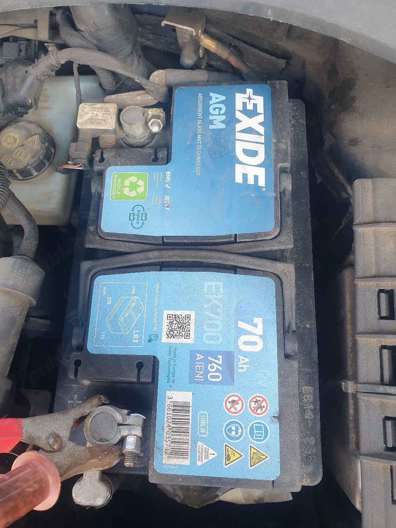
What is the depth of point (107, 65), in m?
0.325
